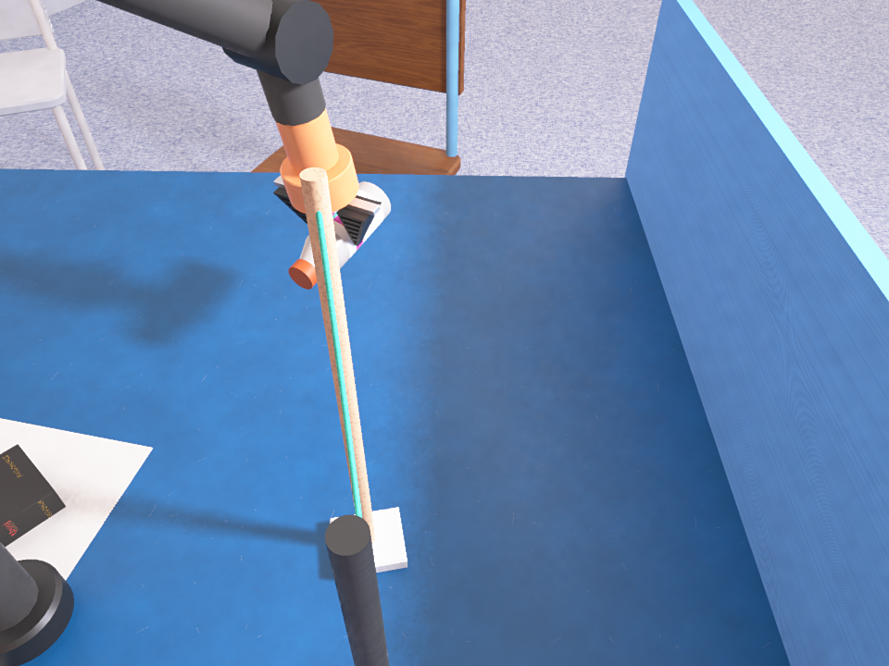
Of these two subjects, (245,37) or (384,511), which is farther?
(384,511)

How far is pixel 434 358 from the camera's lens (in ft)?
2.704

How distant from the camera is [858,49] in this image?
3.352 metres

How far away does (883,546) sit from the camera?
0.444 metres

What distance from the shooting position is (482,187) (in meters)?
1.115

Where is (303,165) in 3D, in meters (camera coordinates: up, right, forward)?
(0.156, -0.131, 0.620)

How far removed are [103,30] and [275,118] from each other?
3637 millimetres

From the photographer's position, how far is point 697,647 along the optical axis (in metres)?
0.573

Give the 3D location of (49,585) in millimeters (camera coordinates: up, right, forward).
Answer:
(-217, -339, 575)

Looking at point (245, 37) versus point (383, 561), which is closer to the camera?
point (245, 37)

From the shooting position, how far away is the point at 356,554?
203 millimetres

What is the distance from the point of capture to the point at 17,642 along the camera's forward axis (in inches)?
21.30

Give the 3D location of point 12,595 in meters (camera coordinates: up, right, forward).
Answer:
(-0.210, -0.346, 0.535)

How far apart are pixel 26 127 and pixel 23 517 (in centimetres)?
265.9

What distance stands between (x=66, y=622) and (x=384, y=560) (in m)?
0.278

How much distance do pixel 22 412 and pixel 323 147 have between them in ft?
1.558

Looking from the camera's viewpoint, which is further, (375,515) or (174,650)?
(375,515)

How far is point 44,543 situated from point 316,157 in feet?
1.478

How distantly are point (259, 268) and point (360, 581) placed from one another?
794 mm

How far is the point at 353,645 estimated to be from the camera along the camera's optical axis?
0.823ft

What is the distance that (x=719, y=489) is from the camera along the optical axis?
2.256 feet
